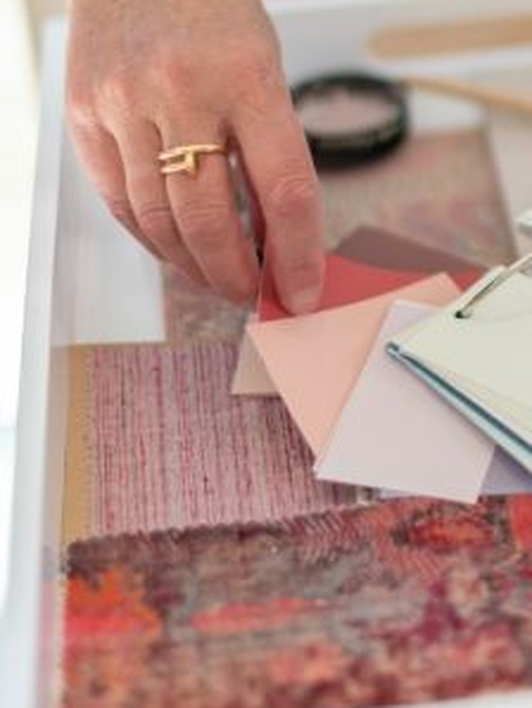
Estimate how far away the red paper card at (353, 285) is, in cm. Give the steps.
Endpoints: (231, 394), (465, 261)
True size ≈ 12.7 cm
Apparent size = √((465 − 231)² + (394 − 261)²) = 269 px
Focal length ≈ 1680 px
Distance = focal length × true size / apparent size = 1680 × 12.7 / 269 = 79.3 cm
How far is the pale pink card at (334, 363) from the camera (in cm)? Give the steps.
Endpoints: (447, 275), (305, 441)
True size ≈ 9.6 cm
Apparent size = √((447 − 305)² + (441 − 275)²) = 218 px
Distance = focal length × true size / apparent size = 1680 × 9.6 / 218 = 74.0 cm
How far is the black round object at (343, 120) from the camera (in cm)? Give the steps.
Endpoints: (294, 107), (408, 107)
True size ≈ 6.7 cm
Apparent size = 408 − 294 = 114 px
Distance = focal length × true size / apparent size = 1680 × 6.7 / 114 = 98.7 cm
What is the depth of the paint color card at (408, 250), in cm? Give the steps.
Endpoints: (345, 235), (477, 274)
True size ≈ 6.8 cm
Apparent size = √((477 − 345)² + (274 − 235)²) = 138 px
Distance = focal length × true size / apparent size = 1680 × 6.8 / 138 = 82.8 cm
